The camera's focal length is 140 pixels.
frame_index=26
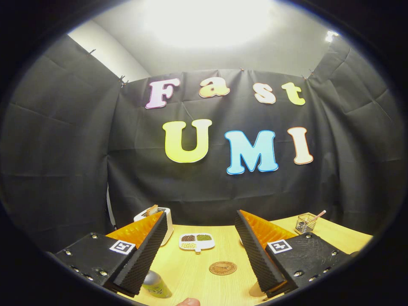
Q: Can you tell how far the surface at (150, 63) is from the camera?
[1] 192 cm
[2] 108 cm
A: 1
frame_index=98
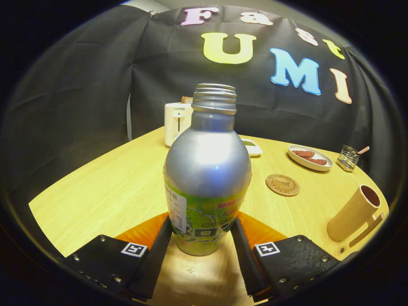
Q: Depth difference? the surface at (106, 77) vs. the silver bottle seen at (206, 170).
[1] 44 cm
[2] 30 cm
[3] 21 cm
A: 1
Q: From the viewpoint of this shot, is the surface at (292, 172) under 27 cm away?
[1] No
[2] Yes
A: 1
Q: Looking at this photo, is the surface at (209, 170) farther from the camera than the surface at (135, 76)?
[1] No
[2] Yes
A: 1
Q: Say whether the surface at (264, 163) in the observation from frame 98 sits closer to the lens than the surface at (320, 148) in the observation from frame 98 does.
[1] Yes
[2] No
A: 1
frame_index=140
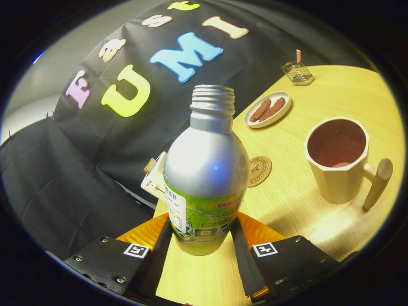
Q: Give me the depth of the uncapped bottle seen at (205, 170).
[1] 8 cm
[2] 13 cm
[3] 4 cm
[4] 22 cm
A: 1
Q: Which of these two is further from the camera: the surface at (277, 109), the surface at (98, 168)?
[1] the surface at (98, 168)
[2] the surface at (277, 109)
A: 1
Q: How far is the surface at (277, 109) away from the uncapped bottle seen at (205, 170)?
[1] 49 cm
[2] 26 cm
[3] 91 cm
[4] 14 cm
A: 1
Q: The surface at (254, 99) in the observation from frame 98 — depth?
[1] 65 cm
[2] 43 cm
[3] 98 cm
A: 1
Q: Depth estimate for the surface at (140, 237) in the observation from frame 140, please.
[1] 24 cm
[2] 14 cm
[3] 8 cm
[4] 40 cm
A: 3
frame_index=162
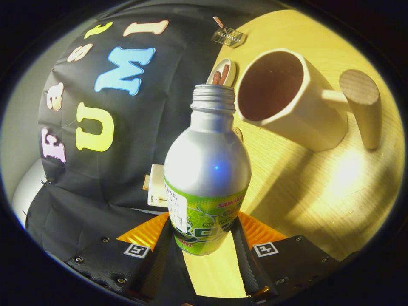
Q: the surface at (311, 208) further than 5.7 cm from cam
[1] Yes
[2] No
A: 1
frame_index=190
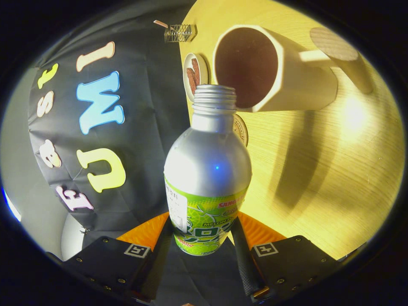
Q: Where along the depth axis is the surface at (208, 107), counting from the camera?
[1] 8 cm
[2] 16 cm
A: 1
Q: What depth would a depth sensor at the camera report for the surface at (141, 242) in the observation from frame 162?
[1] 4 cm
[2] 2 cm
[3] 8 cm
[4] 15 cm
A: 3
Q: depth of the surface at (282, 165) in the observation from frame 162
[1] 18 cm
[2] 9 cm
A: 1
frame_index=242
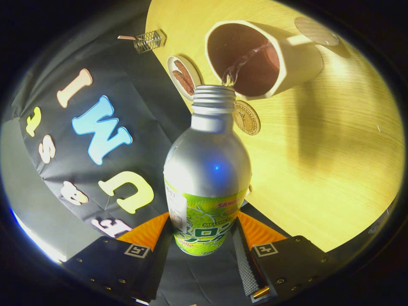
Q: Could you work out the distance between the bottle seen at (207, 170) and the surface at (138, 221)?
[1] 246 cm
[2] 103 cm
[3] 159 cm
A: 2
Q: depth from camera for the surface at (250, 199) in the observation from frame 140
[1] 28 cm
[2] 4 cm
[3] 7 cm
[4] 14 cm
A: 1
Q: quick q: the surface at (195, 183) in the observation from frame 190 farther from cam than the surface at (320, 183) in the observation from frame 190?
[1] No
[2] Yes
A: 1
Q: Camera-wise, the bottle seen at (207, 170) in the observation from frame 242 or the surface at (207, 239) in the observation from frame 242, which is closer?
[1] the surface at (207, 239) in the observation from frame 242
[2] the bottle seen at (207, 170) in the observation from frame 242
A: 2
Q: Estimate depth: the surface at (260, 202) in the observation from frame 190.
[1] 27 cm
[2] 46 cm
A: 1
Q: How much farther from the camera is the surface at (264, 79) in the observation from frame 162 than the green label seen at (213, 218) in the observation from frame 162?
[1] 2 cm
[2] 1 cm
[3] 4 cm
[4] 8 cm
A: 1
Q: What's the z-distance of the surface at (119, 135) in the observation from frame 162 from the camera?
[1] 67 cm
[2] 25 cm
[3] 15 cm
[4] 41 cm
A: 1
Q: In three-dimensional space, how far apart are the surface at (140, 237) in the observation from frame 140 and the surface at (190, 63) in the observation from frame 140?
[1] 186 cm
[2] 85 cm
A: 2
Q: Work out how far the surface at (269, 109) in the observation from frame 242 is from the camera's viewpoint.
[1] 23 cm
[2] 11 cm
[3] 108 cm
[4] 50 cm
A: 1
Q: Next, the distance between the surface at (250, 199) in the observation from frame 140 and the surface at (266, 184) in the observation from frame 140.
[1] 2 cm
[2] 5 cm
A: 2
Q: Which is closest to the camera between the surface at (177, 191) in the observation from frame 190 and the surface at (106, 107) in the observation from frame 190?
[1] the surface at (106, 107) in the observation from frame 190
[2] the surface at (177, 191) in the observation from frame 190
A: 2
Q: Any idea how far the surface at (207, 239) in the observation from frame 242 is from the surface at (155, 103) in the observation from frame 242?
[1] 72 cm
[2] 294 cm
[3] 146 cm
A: 1
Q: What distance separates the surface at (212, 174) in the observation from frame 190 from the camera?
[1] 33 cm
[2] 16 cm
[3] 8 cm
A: 3
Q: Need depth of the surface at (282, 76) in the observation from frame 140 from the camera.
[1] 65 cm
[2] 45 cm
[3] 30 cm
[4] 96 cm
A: 1
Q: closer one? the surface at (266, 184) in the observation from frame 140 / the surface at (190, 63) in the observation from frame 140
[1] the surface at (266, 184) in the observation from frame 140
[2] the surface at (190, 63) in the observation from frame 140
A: 1
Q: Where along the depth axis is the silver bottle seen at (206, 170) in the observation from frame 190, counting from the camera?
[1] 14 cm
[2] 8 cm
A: 2
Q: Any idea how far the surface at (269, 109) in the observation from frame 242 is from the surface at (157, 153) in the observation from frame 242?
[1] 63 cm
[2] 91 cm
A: 1
